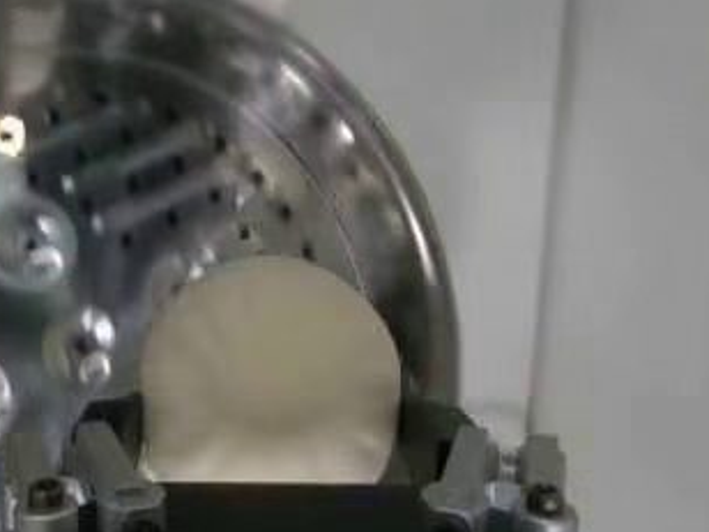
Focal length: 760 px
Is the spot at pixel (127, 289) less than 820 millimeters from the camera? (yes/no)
Yes.
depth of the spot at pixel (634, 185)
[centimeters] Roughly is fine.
Approximately 55 centimeters.
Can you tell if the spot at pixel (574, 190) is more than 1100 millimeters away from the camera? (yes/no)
No.
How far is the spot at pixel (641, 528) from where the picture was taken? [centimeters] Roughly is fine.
Approximately 46 centimeters.
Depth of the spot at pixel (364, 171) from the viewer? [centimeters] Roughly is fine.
Approximately 32 centimeters.
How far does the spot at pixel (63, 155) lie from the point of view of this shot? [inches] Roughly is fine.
Approximately 13 inches.
